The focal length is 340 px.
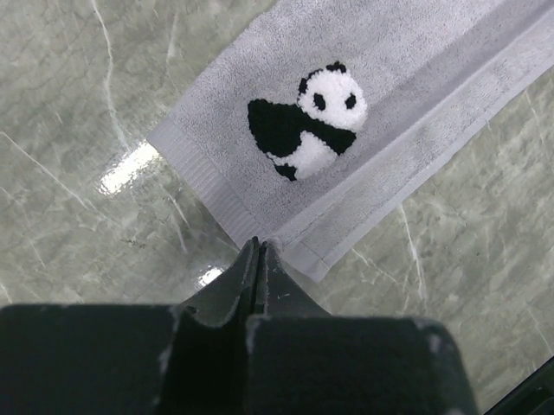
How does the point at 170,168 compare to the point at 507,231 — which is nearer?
the point at 170,168

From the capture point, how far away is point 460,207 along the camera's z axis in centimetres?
22.1

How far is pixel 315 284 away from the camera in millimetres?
215

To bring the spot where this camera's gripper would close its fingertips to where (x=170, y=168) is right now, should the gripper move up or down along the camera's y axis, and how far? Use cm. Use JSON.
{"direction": "up", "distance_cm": 4.1}

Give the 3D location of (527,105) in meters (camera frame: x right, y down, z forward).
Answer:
(0.161, -0.067, 0.214)

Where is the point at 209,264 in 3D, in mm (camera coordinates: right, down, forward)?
(-39, 32, 201)

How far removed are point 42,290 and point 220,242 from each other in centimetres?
10.2

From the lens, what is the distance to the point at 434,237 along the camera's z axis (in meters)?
0.222

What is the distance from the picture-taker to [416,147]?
0.666 feet

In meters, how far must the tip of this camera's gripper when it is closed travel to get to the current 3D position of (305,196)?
0.058

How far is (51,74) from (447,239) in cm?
25.0

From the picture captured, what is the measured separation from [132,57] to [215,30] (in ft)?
0.148

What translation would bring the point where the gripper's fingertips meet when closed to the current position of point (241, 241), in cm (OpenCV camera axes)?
(-1.4, 0.1, 4.9)

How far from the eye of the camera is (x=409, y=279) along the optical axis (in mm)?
225

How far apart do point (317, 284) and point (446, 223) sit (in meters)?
0.094

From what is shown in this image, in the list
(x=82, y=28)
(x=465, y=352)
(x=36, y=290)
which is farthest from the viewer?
(x=465, y=352)

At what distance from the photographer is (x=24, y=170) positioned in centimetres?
17.4

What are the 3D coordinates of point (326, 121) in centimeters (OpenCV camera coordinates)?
(2.8, -4.9, 18.6)

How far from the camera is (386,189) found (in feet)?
0.678

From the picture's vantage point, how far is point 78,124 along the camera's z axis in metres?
0.174

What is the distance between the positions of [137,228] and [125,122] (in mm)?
58

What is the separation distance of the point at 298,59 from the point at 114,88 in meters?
0.097

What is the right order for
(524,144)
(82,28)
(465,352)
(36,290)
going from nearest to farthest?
(82,28) < (36,290) < (524,144) < (465,352)

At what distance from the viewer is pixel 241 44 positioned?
176 mm

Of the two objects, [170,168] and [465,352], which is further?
[465,352]

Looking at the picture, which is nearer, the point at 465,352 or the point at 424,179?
the point at 424,179

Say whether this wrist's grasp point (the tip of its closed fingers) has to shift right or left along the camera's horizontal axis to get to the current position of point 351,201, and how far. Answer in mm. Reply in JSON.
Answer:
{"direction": "right", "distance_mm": 51}
